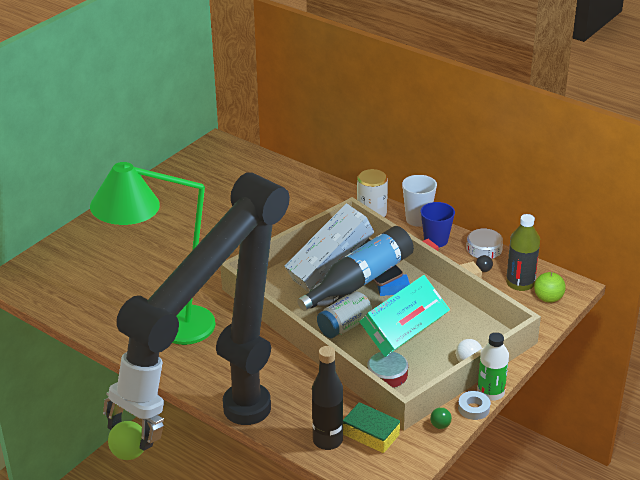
Q: In terms of depth, which comes first from the camera: the point at (48, 79) or the point at (145, 365)?
(A) the point at (48, 79)
(B) the point at (145, 365)
A: (B)
Q: How far is the bottle at (327, 403) to the ball at (441, 418)?
(A) 0.25 m
(B) 0.12 m
A: (A)
Q: What is the Euclidean distance between the point at (145, 365) and the point at (48, 79)?
(A) 0.94 m
(B) 0.38 m
(C) 0.60 m
(D) 1.49 m
A: (A)
Q: Not the pixel distance, the real one: how far is the point at (477, 456) from the point at (554, 61)?
(A) 1.26 m
(B) 2.10 m
A: (A)
Q: How far away from the viewer does the bottle at (327, 403) sit?
(A) 4.38 m
(B) 8.21 m
(C) 2.34 m
A: (C)
Q: what is distance of the ball at (441, 418) to the camera
(A) 2.43 m
(B) 4.89 m
A: (A)
